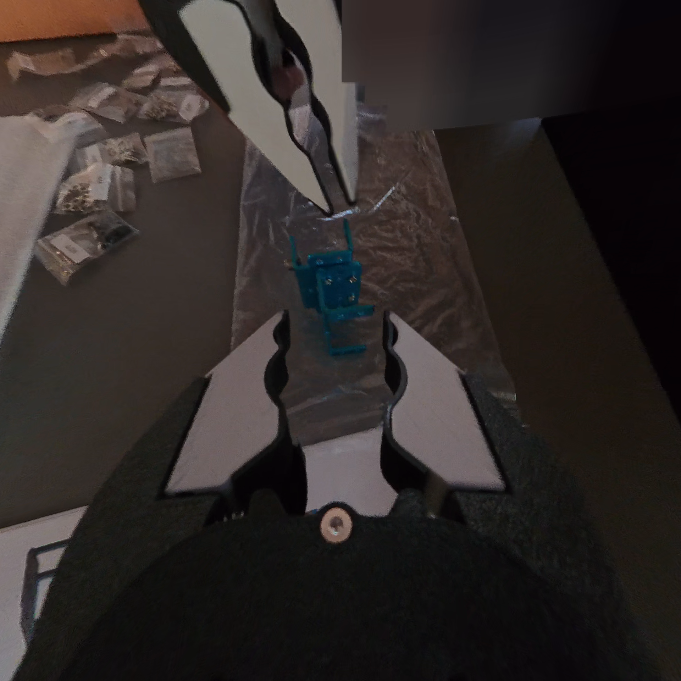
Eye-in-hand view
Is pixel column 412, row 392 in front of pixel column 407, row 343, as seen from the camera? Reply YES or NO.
YES
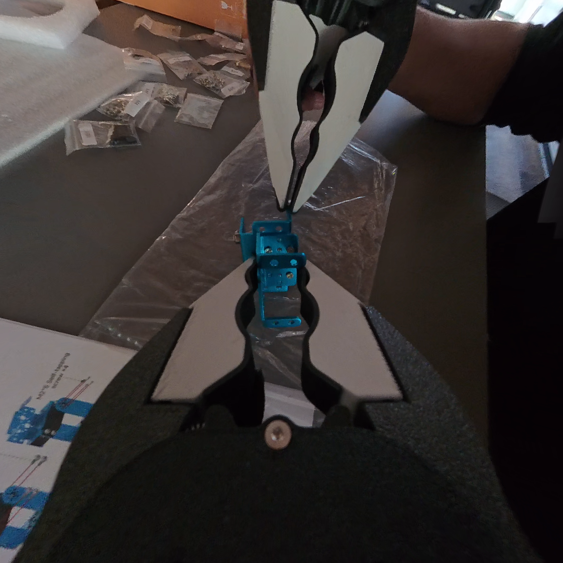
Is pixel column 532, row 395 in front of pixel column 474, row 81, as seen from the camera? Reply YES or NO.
YES
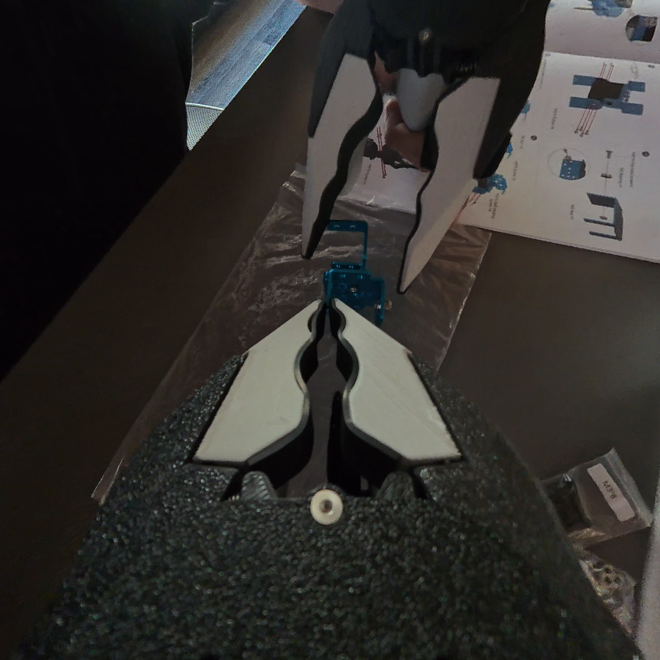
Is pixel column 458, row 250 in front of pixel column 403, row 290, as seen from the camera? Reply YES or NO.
NO
